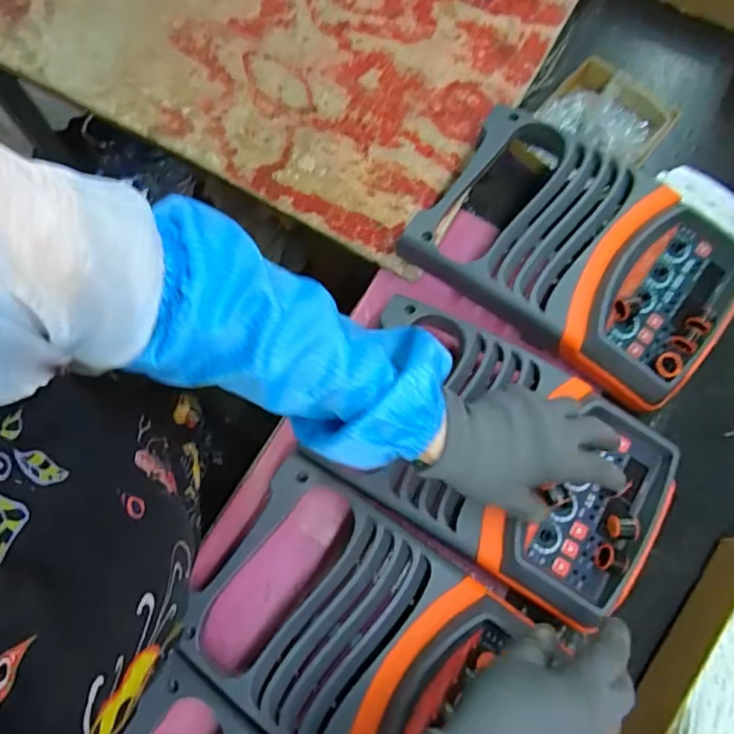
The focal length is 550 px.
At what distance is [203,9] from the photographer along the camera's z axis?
739 mm

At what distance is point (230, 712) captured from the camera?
1.503 ft

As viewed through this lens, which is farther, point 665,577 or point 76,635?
point 665,577

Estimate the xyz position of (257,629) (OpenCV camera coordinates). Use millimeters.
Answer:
(-105, 250, 525)

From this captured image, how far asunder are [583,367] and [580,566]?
19.7 cm

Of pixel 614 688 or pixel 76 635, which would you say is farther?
pixel 614 688

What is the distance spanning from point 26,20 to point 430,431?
77.8 cm

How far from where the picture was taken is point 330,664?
46.8 cm

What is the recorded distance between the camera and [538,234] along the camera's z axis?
0.586 metres

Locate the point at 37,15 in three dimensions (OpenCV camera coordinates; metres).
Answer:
(-0.441, -0.470, 0.716)

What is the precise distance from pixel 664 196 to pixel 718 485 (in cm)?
30.4

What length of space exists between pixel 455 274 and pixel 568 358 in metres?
0.146

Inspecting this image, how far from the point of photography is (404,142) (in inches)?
27.61

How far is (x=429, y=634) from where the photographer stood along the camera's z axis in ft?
1.547

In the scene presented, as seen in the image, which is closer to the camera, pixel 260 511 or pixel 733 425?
pixel 260 511

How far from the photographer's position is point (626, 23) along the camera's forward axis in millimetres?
823

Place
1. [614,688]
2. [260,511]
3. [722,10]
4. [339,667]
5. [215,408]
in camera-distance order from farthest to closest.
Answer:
[722,10] > [215,408] > [260,511] > [339,667] > [614,688]

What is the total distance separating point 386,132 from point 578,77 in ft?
0.852

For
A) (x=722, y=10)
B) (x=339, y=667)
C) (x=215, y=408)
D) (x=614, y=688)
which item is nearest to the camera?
(x=614, y=688)

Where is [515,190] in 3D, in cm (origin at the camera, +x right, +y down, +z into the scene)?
(18.4, -22.0, 70.2)

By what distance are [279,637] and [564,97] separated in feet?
2.343

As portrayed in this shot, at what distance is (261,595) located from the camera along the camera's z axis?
21.20 inches

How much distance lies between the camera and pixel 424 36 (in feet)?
2.520
